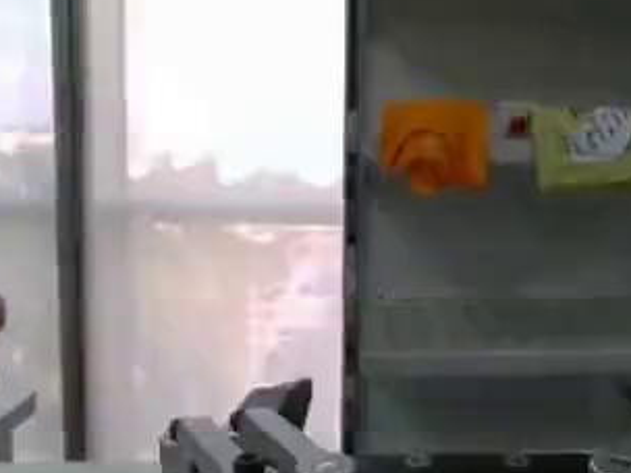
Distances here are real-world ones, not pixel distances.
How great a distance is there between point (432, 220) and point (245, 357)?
613mm

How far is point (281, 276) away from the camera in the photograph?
1.741 meters

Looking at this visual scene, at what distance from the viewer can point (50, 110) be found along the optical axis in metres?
1.784

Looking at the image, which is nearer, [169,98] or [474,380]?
[474,380]

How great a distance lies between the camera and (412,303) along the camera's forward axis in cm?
146.9

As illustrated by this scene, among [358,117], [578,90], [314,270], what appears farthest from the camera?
[314,270]

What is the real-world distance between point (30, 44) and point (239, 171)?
0.597 meters

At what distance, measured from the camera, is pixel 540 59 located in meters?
1.476

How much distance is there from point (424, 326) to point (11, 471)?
828 mm

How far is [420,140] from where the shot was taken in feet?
3.632

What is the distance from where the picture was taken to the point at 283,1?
5.481ft

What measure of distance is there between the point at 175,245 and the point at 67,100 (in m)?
0.436

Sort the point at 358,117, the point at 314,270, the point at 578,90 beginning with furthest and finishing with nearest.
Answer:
the point at 314,270
the point at 578,90
the point at 358,117

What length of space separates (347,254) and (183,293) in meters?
0.835

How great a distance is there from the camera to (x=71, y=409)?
1.836m

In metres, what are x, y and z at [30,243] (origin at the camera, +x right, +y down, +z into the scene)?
(-0.701, 0.017, 1.823)

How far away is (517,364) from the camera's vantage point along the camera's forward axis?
1125 mm

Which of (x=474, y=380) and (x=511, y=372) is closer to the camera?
(x=511, y=372)

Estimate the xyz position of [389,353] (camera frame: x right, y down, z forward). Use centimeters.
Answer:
(12.8, 19.8, 116.0)

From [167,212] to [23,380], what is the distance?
1.860ft

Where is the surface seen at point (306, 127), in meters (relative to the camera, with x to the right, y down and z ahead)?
(-0.017, -0.267, 1.693)

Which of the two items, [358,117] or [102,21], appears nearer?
[358,117]

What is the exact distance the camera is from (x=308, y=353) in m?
1.750
